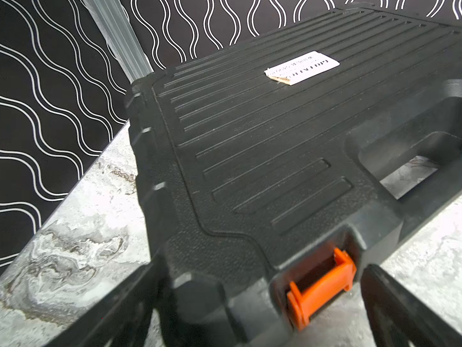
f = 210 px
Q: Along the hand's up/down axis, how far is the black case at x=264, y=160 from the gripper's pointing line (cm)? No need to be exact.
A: Up 3 centimeters.
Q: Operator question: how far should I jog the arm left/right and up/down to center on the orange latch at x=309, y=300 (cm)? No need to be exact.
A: Right 2 centimeters, then down 1 centimeter.
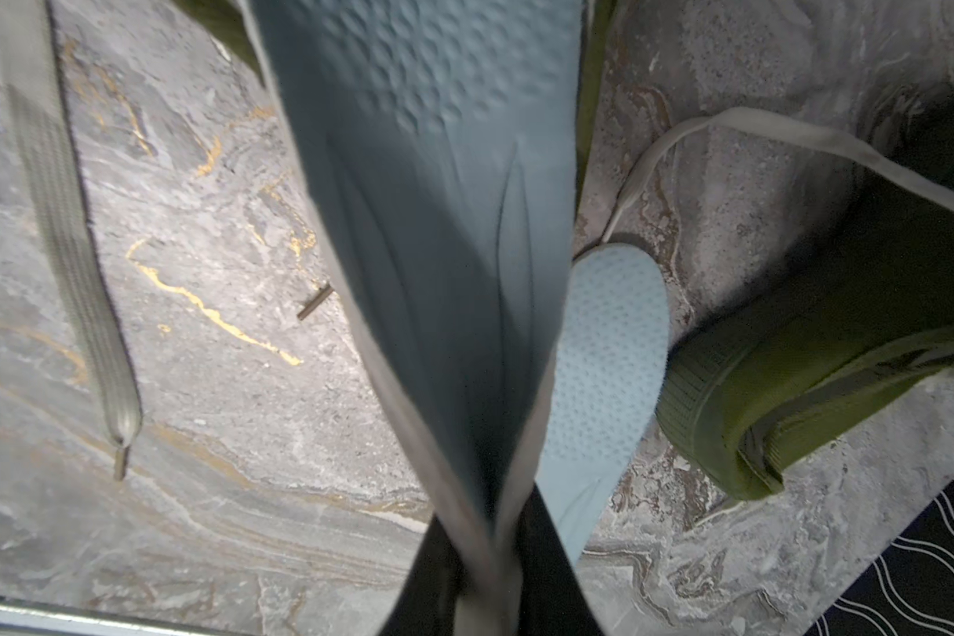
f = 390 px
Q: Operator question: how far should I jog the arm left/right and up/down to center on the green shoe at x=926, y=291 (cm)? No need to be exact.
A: Right 17 centimeters, then up 2 centimeters.
